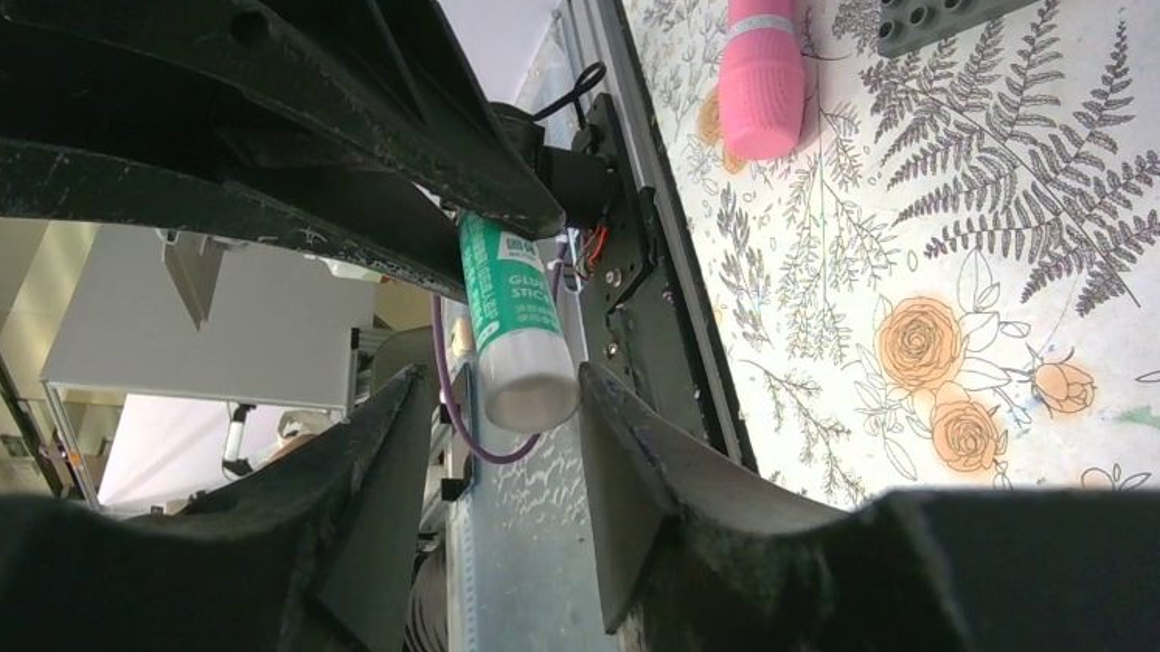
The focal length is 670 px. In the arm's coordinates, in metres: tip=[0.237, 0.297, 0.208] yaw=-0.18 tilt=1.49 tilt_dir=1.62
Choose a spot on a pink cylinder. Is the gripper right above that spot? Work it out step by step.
Pink cylinder: at (760, 87)
Spot straight below the gripper: (1107, 439)
Offset right in the picture ≈ -0.070 m
Offset up in the picture ≈ 0.194 m
Picture right, in the arm's axes = (cos(yaw), sin(yaw)) = (cos(-0.18), sin(-0.18)) = (0.984, -0.179)
Picture up, in the arm's axes = (-sin(yaw), cos(yaw)) = (0.179, 0.984)
Move = offset right · picture right + offset up · picture up = -0.070 · (0.984, -0.179) + 0.194 · (0.179, 0.984) = (-0.034, 0.203) m
New position = tip + move = (0.237, 0.297) + (-0.034, 0.203) = (0.203, 0.500) m
Distance to move = √((-0.034)² + 0.203²) = 0.206 m
Lined up (within 0.02 m)? 0.206 ≥ 0.02, so no
